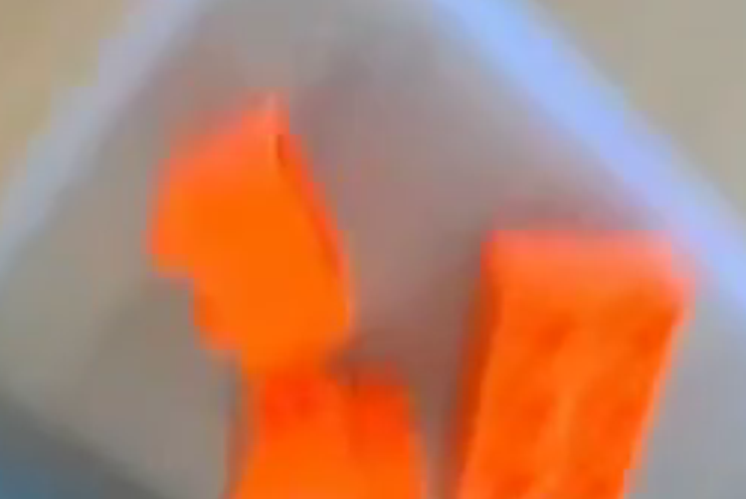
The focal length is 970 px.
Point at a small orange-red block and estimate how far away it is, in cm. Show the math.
Location: (583, 306)
Edges: (463, 387), (653, 411)
Size in the image = sqrt((653 - 463)^2 + (411 - 387)^2) = 192 px
Real size ≈ 3.3 cm
Depth = focal length * real size / size in the image = 970 * 3.3 / 192 = 16.7 cm
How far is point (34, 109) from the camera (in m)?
0.165
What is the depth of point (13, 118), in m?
0.166
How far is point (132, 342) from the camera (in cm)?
19.1
